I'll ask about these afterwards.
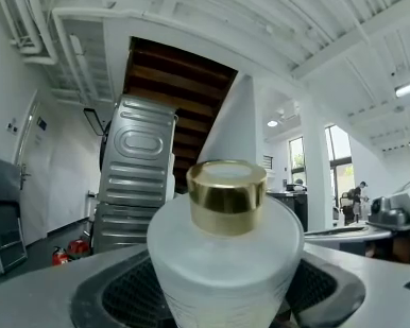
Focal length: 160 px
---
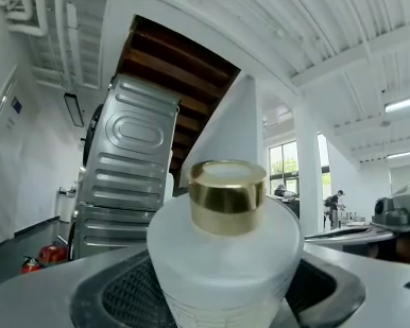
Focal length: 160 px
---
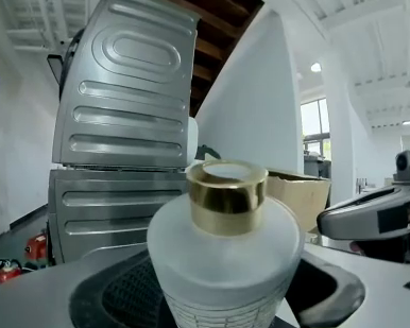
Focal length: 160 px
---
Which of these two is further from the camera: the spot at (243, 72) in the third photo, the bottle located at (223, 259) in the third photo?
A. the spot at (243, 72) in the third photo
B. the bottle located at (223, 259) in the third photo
A
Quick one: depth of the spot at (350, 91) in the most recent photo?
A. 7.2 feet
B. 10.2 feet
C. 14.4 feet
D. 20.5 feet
A
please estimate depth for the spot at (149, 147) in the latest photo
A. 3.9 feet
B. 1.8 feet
B
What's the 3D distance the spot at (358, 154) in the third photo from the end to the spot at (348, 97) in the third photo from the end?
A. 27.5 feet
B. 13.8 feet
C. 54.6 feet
B
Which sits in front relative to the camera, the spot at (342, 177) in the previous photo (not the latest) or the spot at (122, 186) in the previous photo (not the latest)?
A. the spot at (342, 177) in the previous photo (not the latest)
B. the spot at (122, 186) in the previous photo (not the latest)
B
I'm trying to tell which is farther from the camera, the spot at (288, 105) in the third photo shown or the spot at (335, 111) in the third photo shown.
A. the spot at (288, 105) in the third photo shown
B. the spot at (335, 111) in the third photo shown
B
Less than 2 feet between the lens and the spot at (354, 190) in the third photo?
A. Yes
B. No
B
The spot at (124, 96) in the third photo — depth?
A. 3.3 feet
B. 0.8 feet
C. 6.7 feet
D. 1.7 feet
D
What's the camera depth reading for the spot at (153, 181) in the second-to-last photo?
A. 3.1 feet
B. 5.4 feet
A
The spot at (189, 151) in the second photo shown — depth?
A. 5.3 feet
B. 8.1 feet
B
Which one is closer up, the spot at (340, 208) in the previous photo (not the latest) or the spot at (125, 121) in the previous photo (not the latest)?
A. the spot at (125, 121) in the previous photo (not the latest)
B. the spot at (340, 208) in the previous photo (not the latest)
A
